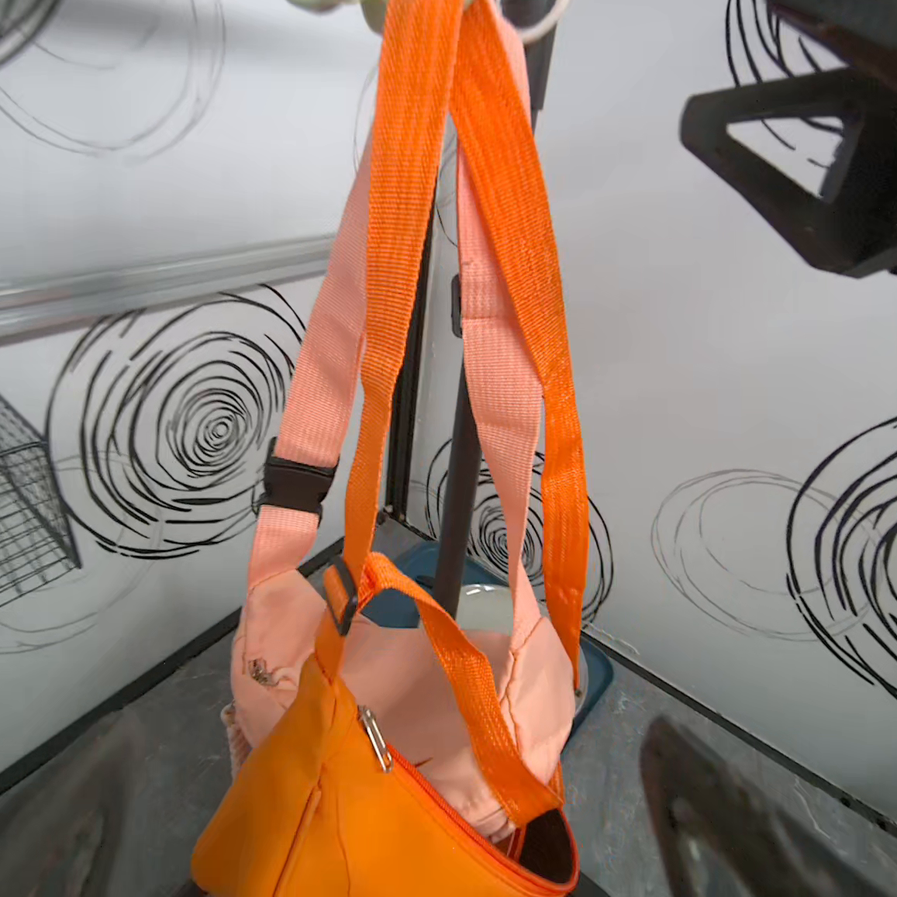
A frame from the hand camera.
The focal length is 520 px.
Query: Still short of the black slider buckle @ (294, 484) after the jaws advance 0.091m straight ahead? Return JSON.
Result: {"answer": true}
Query: In which direction and by how much should the end effector translate sideways to align with the black slider buckle @ (294, 484) in m? Return JSON. Positive means right.
Result: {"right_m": -0.057}
